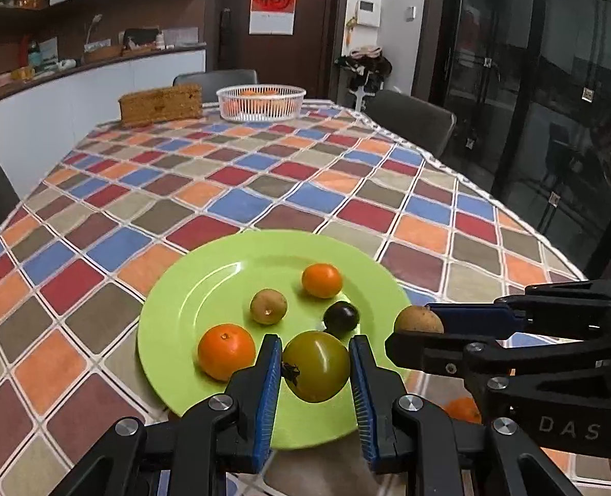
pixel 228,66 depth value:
202.7 cm
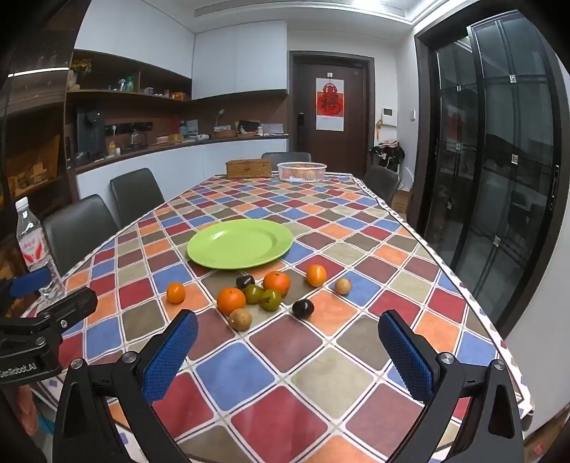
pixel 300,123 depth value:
232.5 cm
